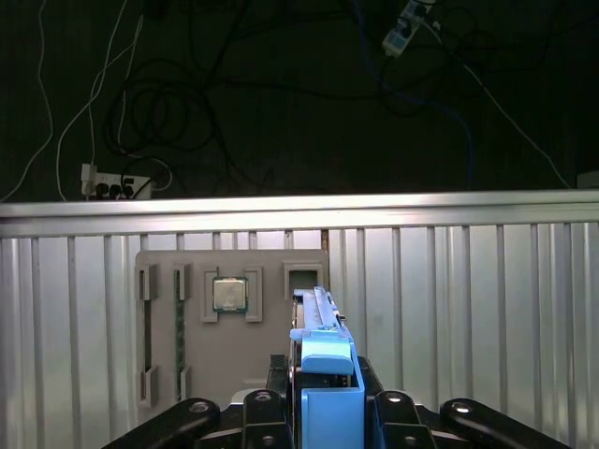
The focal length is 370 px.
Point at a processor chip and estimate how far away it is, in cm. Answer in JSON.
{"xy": [229, 289], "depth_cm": 38.8}
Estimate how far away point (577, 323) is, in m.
0.421
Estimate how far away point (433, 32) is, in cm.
125.3
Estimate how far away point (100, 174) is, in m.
1.225
